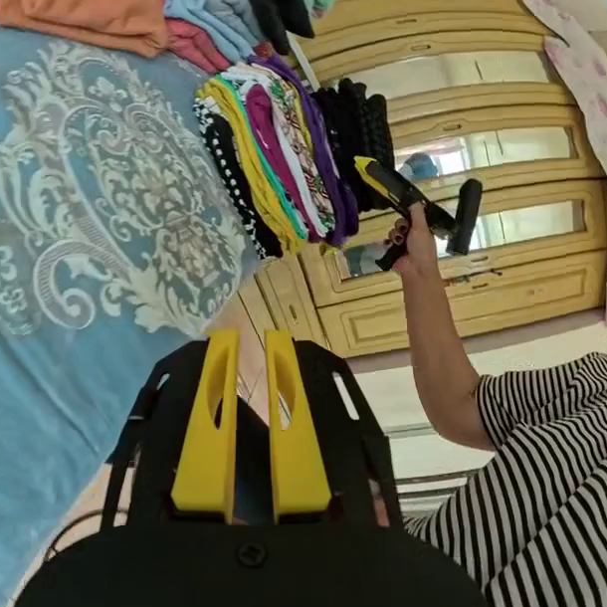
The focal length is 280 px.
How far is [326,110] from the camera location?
0.722 m

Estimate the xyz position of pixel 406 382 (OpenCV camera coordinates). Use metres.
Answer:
(0.613, 0.440, 1.552)

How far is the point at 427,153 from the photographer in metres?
1.111

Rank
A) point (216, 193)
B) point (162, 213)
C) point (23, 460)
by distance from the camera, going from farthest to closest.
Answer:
point (216, 193) → point (162, 213) → point (23, 460)

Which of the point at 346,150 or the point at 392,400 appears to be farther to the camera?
the point at 392,400

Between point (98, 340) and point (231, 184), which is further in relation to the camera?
point (231, 184)

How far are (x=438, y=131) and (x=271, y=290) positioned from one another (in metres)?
1.097

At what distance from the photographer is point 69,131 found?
0.182 meters

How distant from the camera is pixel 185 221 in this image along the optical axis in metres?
0.336

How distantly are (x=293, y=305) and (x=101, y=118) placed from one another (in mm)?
1279

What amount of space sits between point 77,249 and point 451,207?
4.633 feet

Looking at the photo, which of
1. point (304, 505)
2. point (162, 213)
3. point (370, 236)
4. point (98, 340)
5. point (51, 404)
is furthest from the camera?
point (370, 236)

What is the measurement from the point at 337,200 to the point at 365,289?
0.931 meters

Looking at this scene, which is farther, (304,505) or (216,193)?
(216,193)

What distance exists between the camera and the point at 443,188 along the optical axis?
1174mm

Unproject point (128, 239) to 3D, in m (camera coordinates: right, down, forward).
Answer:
(-0.168, -0.069, 0.238)

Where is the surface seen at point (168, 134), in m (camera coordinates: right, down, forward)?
(-0.181, -0.253, 0.338)

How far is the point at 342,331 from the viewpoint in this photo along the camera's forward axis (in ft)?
5.008

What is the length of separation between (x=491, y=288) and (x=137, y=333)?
1.568 metres

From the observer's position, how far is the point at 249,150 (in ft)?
1.464

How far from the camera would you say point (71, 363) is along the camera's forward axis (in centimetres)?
15.2

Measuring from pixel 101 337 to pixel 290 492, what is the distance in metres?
0.202

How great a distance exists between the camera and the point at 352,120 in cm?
72.6
